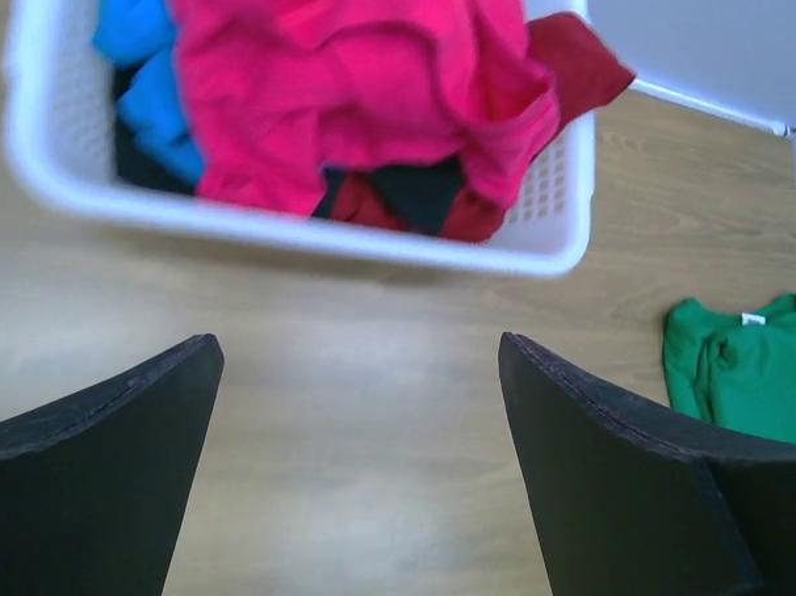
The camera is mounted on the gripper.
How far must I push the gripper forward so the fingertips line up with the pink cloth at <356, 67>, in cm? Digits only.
17.1
